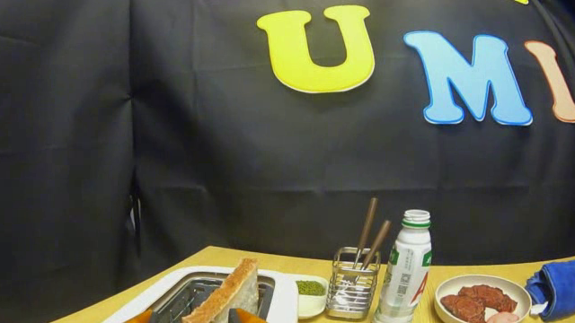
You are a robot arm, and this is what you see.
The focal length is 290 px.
Given 40 cm, is pixel (108, 188) nearer the camera than that? Reply YES or NO.
=> NO
So how much further back is pixel (384, 42) than pixel (7, 245), then? Answer in a sentence.
=> The range offset of pixel (384, 42) beyond pixel (7, 245) is 32.1 cm.
Estimate the camera's range to pixel (129, 139). Answer in a sentence.
=> Measured from the camera, pixel (129, 139) is 80.5 cm away.
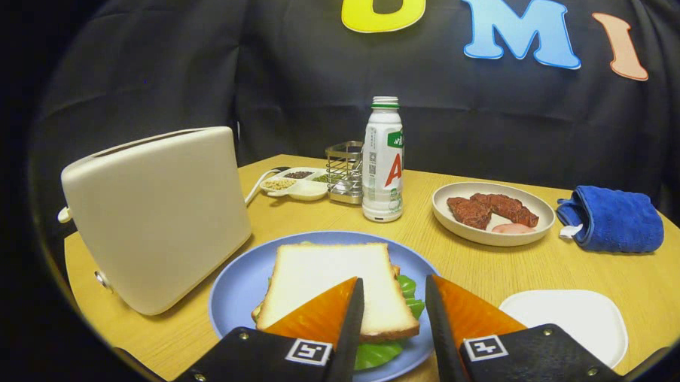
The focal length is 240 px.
Given 7 cm, is pixel (303, 318) nearer the camera than that? Reply YES or NO.
=> NO
So how much further back is pixel (232, 113) than pixel (318, 305), then? Answer in a sentence.
=> The range offset of pixel (232, 113) beyond pixel (318, 305) is 77.4 cm.
Estimate the camera's range to pixel (234, 222). Answer in a sentence.
=> Measured from the camera, pixel (234, 222) is 27.0 cm away.
